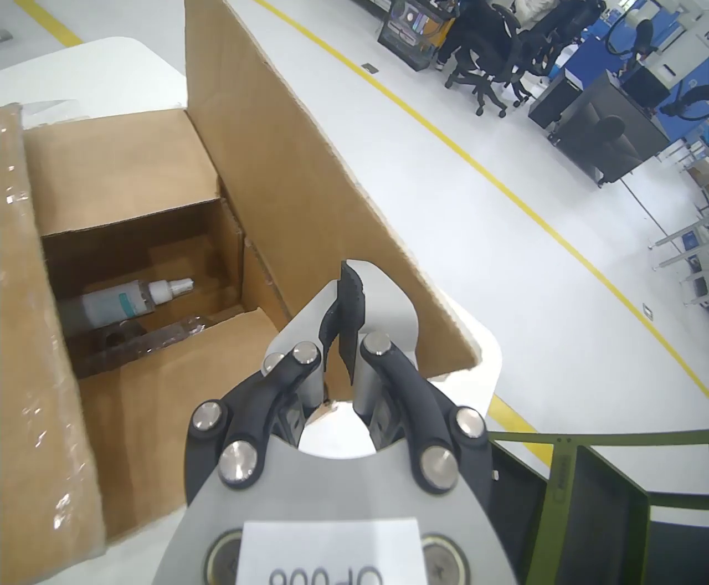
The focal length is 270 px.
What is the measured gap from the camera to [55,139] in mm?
197

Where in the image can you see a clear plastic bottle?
(152, 337)

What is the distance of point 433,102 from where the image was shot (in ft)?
6.66

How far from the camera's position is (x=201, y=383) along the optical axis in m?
0.20

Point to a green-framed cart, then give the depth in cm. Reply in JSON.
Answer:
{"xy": [581, 472], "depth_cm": 58.8}

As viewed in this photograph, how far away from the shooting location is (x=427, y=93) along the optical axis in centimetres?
205.8

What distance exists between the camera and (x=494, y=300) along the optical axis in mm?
1364

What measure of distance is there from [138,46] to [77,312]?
1.894ft

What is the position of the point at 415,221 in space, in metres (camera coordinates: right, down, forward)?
(0.400, -0.351, 1.418)

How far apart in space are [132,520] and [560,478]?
849 mm

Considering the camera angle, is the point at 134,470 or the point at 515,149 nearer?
the point at 134,470

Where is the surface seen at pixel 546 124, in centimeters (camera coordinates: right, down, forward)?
(216.8, -171.0, 258.0)

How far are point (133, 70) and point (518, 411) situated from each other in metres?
1.66

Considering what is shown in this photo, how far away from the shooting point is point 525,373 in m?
1.23

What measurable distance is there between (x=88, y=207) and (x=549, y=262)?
84.29 inches

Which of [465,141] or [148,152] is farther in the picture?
[465,141]

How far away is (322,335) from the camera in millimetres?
99

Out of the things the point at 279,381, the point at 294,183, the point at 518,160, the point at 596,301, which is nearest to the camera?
the point at 279,381

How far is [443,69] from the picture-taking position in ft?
7.71
